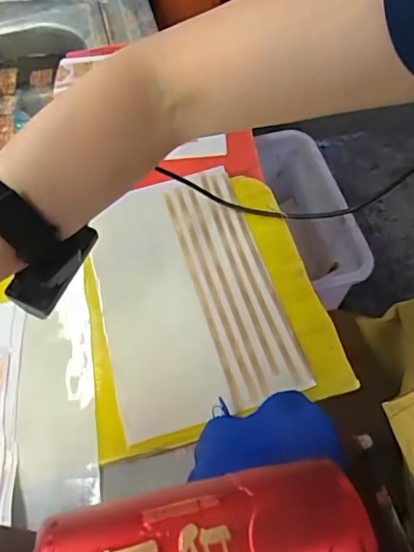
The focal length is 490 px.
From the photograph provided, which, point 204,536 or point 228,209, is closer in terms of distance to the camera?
point 204,536

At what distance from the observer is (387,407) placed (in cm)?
30.3

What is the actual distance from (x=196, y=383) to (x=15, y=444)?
0.520ft

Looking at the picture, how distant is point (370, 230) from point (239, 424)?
0.963 metres

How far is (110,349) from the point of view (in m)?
0.441

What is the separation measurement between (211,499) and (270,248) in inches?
10.10

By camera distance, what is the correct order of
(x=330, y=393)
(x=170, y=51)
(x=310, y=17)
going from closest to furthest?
(x=310, y=17) → (x=170, y=51) → (x=330, y=393)

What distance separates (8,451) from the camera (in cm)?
39.2

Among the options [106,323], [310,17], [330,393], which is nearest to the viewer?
[310,17]

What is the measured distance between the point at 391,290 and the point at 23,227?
1024 mm

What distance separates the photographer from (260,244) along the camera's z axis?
471 millimetres

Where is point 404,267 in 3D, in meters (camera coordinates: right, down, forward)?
(0.465, -0.021, 1.162)

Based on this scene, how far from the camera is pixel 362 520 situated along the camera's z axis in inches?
10.73

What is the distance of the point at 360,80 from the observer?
0.812 feet

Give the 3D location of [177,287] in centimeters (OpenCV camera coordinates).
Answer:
(-3.0, 1.0, 49.0)

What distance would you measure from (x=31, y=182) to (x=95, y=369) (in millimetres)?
195

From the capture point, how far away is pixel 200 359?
46.9 centimetres

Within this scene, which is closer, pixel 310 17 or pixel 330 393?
pixel 310 17

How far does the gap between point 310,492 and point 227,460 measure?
3.17 inches

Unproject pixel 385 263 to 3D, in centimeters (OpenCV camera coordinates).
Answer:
(42.5, -3.1, 117.1)

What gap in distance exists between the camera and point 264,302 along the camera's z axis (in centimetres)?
44.0

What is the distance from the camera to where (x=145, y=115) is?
0.285m
